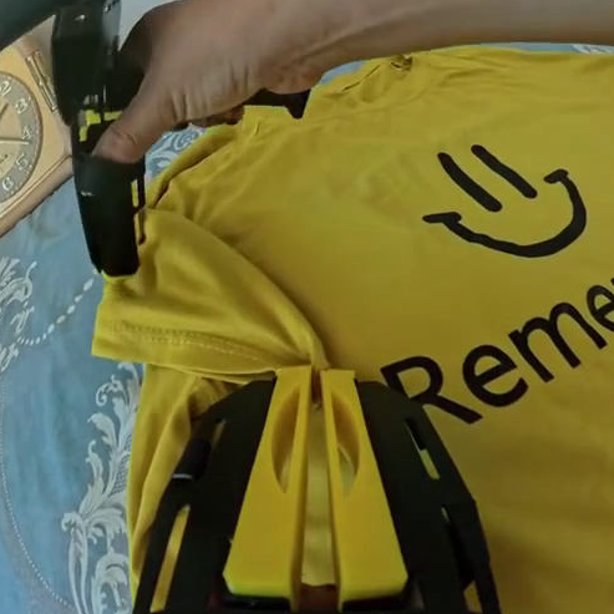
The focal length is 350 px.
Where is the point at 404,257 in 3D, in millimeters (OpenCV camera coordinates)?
(78, -42, 280)

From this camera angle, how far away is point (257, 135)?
46.3 centimetres

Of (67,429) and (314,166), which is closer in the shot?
(67,429)

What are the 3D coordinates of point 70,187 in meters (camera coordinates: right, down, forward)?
(-0.497, -0.278, 0.641)

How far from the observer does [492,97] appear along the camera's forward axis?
40.4 centimetres

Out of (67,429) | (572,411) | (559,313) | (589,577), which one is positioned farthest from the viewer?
(67,429)

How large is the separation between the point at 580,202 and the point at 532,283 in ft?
0.435

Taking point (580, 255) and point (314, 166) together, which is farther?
point (314, 166)

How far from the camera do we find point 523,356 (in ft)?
0.680

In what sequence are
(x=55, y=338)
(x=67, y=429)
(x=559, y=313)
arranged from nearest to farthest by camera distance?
(x=559, y=313)
(x=67, y=429)
(x=55, y=338)

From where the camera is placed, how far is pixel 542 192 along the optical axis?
293mm

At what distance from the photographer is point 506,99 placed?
0.397 meters

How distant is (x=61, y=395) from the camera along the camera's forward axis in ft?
1.042

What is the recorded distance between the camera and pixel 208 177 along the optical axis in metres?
0.423

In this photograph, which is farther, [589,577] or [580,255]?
[580,255]

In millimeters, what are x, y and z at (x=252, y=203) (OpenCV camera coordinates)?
(-58, -111, 368)

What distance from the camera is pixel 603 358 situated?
0.190 meters

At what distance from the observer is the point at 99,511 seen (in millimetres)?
231

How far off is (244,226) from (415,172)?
17.9 centimetres

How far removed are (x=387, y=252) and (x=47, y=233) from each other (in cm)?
62.1

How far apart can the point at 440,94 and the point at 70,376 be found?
583mm

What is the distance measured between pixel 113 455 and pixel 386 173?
0.372 metres

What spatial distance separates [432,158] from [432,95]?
167mm
